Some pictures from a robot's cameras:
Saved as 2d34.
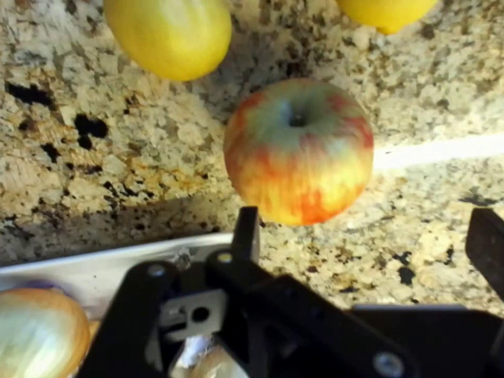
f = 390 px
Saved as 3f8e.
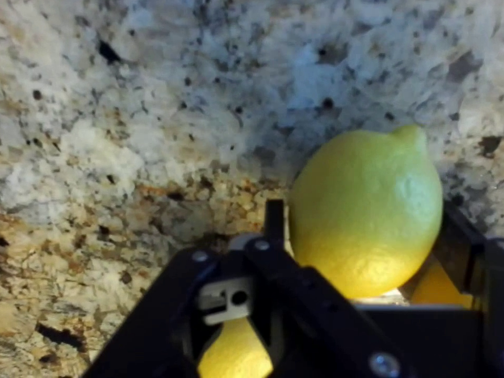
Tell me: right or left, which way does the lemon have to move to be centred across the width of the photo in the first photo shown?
right
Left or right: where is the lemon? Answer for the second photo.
right
